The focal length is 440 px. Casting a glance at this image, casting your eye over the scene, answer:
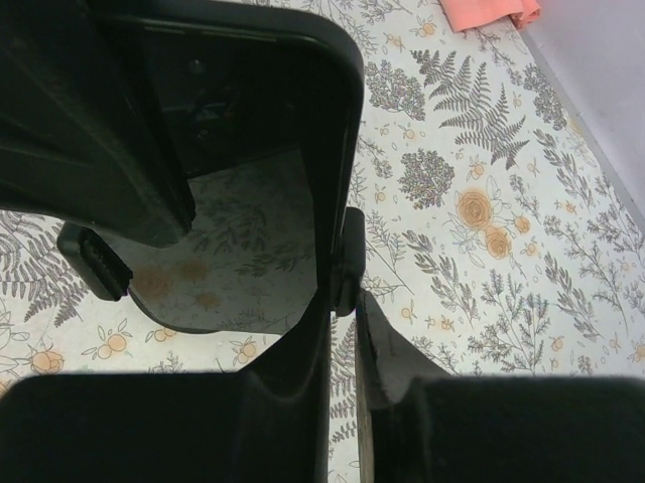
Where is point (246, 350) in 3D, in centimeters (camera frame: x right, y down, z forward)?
(-5.9, 8.6, 34.5)

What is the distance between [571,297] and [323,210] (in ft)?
1.39

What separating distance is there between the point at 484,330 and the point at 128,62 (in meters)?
0.40

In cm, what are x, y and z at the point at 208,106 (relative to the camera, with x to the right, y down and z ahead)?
(-2.2, -2.6, 8.5)

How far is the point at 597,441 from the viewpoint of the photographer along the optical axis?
0.097 feet

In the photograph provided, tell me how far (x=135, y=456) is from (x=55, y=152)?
0.225 ft

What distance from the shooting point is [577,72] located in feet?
1.56

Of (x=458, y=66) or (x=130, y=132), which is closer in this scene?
(x=130, y=132)

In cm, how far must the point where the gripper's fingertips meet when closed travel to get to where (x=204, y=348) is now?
22.1

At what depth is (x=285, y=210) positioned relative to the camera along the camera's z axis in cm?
11.8

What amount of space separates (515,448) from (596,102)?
56.5 centimetres

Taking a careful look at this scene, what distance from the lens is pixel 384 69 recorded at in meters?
0.42

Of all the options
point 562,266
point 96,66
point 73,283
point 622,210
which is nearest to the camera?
point 96,66

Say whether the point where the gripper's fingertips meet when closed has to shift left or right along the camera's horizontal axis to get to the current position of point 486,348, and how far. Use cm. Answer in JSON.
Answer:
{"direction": "right", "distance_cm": 14.7}

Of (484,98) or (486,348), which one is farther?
(484,98)

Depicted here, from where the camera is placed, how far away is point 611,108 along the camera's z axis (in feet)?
1.53

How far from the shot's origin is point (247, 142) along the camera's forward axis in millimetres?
94

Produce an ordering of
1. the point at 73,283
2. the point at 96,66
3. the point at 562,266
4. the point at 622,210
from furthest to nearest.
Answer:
the point at 622,210 > the point at 562,266 > the point at 73,283 > the point at 96,66

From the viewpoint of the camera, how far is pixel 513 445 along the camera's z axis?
0.03m

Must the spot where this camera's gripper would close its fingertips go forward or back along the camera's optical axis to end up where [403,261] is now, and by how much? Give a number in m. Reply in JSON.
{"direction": "forward", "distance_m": 0.245}

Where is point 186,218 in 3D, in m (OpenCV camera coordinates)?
(-0.033, -0.005, 0.108)

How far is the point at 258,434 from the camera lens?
1.34 inches

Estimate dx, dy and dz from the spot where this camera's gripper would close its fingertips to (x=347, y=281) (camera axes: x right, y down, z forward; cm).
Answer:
(-0.1, -0.8, -2.2)

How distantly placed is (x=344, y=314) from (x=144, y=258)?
0.07 m

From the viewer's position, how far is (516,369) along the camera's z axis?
407 mm

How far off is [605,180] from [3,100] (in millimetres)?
556

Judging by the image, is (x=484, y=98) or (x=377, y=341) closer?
(x=377, y=341)
